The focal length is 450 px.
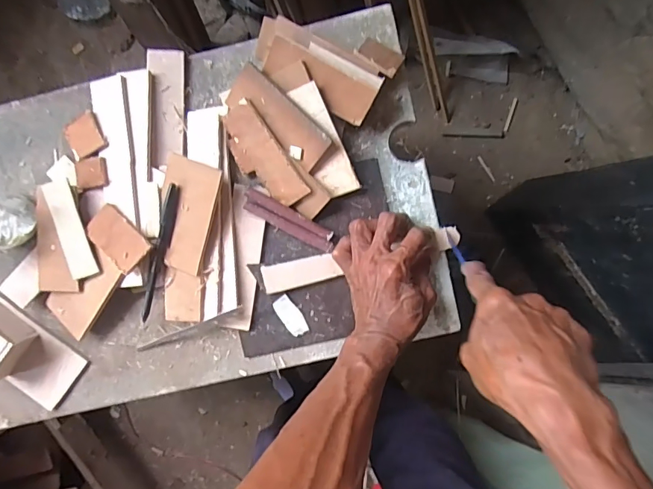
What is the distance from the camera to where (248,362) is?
0.496 metres

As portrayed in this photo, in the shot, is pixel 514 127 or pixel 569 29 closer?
pixel 569 29

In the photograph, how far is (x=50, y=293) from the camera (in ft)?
1.626

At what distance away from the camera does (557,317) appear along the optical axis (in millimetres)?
315

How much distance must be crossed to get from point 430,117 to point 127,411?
101.4cm

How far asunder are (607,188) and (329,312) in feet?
1.346

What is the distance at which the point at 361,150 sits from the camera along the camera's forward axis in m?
0.467

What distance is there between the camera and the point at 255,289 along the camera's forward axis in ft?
1.578

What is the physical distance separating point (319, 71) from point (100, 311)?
1.113 ft

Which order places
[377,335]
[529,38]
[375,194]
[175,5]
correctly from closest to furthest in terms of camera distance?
1. [377,335]
2. [375,194]
3. [175,5]
4. [529,38]

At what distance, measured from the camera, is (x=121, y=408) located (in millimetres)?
1123

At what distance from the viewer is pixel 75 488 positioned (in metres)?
0.998

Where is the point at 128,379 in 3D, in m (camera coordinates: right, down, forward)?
(-0.223, 0.152, 0.510)

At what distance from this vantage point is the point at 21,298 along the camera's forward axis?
49.5 cm

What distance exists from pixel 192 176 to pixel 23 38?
0.923 metres

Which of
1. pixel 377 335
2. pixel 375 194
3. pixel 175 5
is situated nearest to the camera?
pixel 377 335

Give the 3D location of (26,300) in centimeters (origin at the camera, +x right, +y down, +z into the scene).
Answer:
(-32.6, 6.1, 49.6)

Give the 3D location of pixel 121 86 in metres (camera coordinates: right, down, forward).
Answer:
(-0.211, -0.163, 0.466)

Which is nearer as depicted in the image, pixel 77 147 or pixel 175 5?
pixel 77 147

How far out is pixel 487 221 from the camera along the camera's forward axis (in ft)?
3.297

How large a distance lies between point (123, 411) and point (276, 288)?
87.4cm

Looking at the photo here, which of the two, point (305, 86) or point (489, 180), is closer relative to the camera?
point (305, 86)

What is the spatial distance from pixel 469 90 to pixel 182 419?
1021 millimetres
